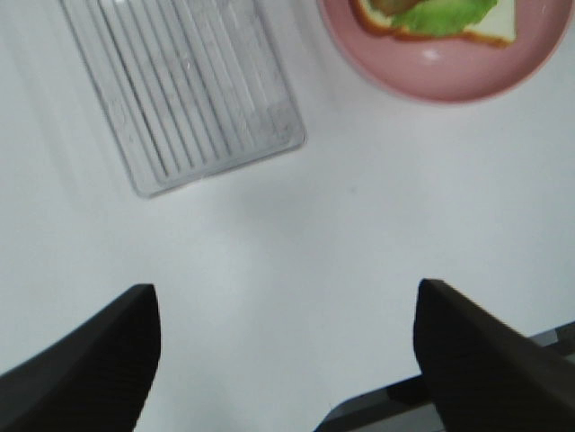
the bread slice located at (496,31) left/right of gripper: right
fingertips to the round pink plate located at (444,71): 31.5 cm
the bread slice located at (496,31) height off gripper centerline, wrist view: up by 6.9 cm
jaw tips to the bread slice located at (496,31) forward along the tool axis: 27.3 cm
